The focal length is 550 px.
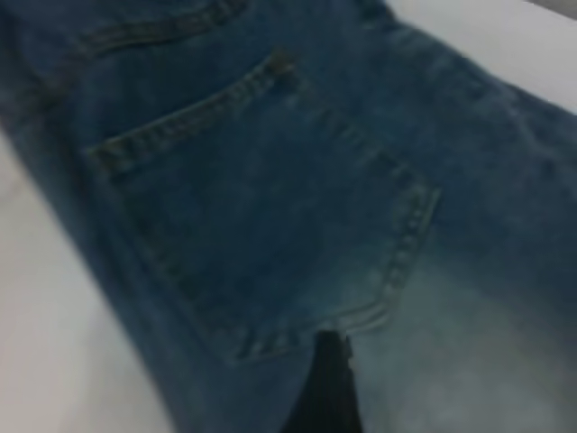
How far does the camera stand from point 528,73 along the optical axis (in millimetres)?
317

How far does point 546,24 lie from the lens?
0.33 metres

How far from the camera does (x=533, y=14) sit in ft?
1.10
